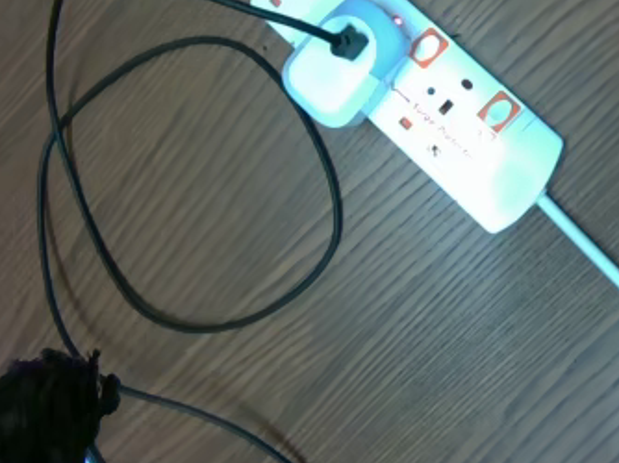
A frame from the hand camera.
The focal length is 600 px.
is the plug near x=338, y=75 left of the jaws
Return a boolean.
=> true
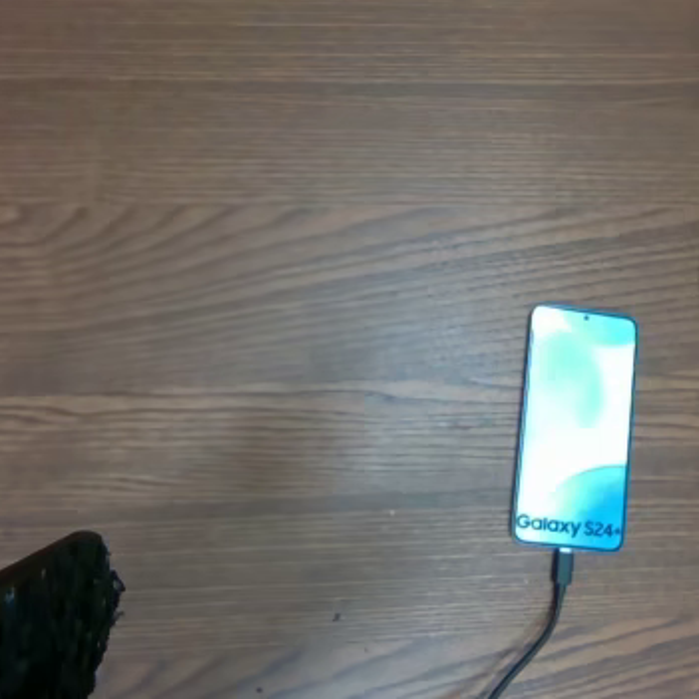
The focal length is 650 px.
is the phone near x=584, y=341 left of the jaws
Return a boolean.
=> false
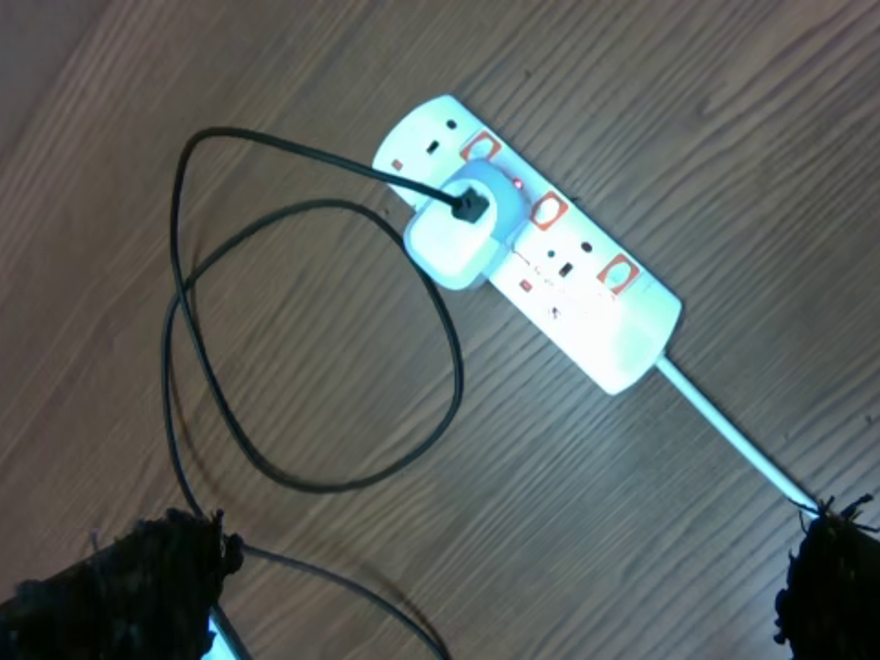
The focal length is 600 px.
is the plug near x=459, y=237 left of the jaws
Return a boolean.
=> true
